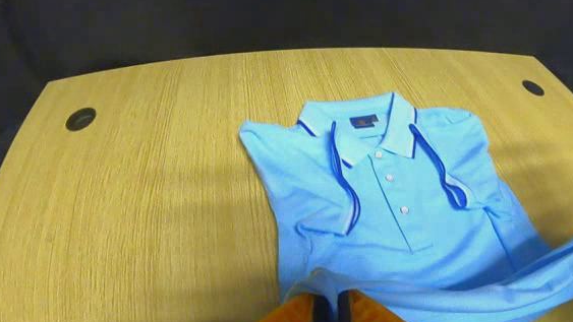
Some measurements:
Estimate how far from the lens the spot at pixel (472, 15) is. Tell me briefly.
50.6 cm or so.
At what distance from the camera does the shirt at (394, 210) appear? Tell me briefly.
That's 34.4 cm.
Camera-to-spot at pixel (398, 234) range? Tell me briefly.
Maybe 32.4 cm.
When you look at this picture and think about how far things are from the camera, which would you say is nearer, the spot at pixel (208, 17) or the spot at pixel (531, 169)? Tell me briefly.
I'd say the spot at pixel (531, 169).
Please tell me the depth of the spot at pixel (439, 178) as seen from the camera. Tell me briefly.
The camera is 37.7 cm from the spot at pixel (439, 178).
